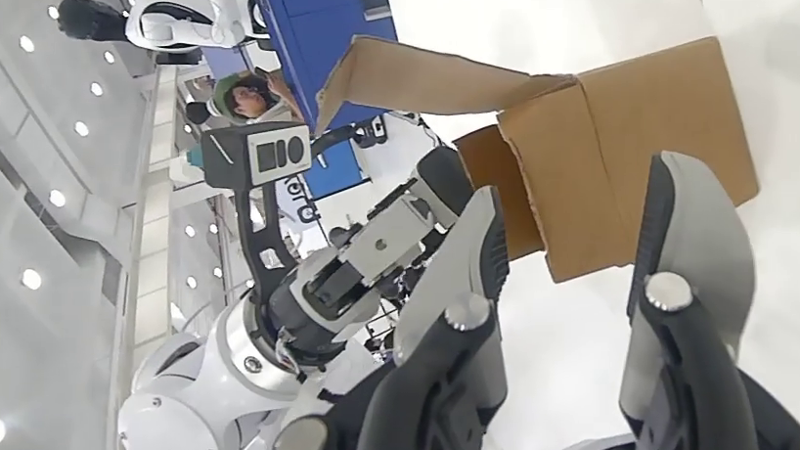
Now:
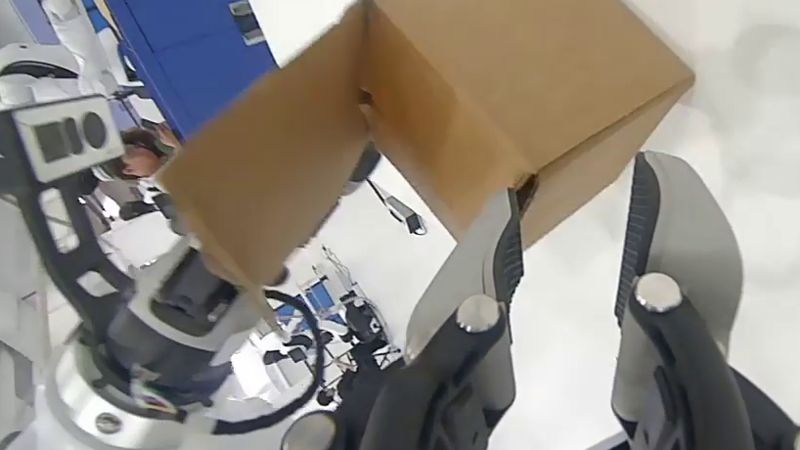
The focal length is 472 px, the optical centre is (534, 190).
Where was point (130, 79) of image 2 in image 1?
[256, 31]
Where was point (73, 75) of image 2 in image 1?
[208, 22]
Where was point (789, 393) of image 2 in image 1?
[795, 402]
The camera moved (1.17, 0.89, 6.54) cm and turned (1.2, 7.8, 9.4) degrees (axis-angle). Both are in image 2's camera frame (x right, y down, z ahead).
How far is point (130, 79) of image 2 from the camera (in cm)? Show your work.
Match in image 1: (256, 31)
Lens distortion: too large to triangulate
Estimated depth ≈ 164.4 cm
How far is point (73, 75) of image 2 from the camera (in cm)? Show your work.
Match in image 1: (208, 22)
Lens distortion: too large to triangulate
Estimated depth ≈ 144.1 cm
